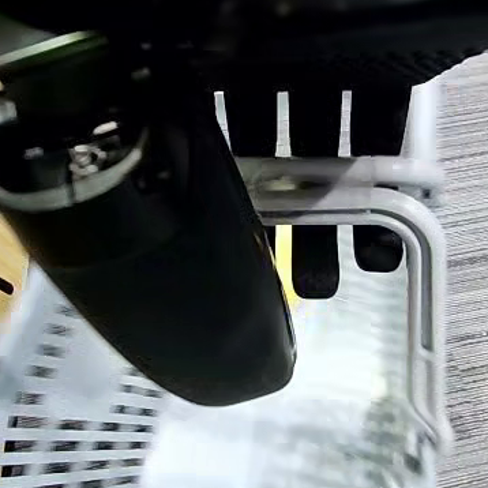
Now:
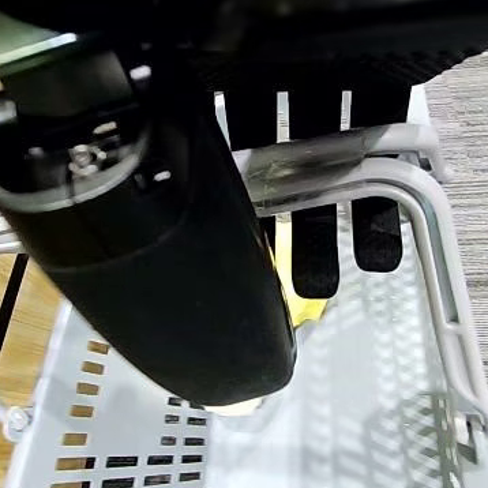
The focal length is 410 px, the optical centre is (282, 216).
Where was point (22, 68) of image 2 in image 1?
on the gripper
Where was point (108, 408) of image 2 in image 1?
out of view
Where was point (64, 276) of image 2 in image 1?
on the gripper
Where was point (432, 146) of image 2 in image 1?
moved
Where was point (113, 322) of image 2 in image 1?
on the gripper
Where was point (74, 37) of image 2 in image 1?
on the gripper
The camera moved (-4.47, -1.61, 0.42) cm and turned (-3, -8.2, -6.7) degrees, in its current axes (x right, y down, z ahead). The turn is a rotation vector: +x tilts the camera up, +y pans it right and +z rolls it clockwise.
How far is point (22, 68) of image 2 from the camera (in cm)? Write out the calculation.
Match in image 1: it moves with the camera, so can't triangulate
Estimated depth ≈ 5.4 cm
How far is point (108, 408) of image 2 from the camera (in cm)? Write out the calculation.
Match in image 1: out of view, so can't triangulate
Estimated depth ≈ 27.1 cm
